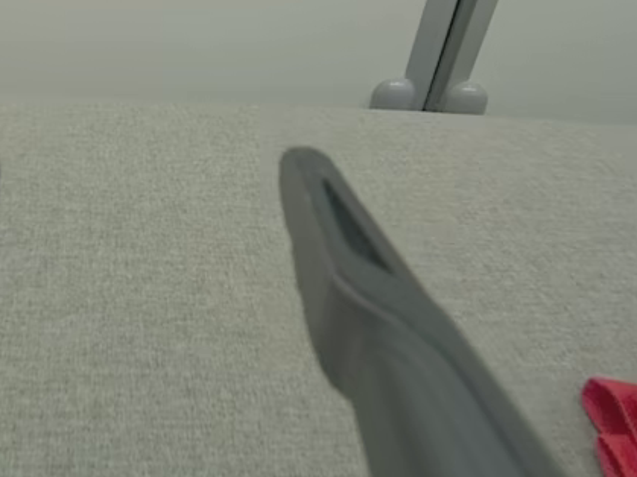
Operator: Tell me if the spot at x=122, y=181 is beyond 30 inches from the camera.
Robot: no
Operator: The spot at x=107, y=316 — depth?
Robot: 0.253 metres or so.
